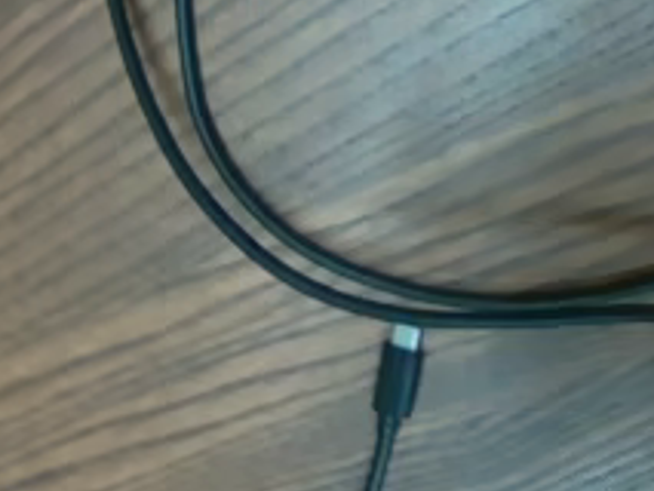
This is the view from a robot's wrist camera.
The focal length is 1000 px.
the spot at pixel (621, 4) vs the spot at pixel (287, 446) closest = The spot at pixel (621, 4).
the spot at pixel (320, 4) depth = 27.7 cm.
depth margin the spot at pixel (81, 339) over the spot at pixel (624, 75) = 5.0 cm.
depth reading for the spot at pixel (363, 56) = 27.6 cm.
the spot at pixel (333, 329) depth (from camera) = 29.1 cm.
spatial distance the spot at pixel (81, 339) to the spot at pixel (320, 4) = 12.6 cm.
